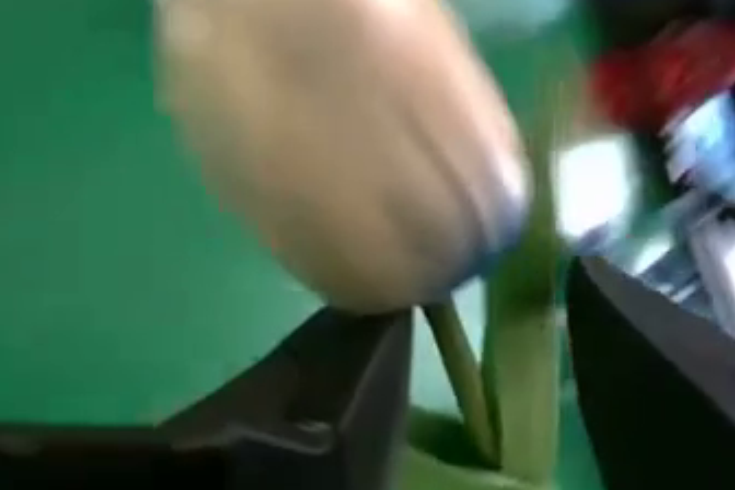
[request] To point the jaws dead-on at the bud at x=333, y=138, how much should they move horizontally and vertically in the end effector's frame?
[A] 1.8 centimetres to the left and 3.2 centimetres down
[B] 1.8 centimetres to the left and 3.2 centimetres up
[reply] [B] 1.8 centimetres to the left and 3.2 centimetres up
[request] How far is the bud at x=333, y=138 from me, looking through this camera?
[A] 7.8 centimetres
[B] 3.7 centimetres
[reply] [A] 7.8 centimetres
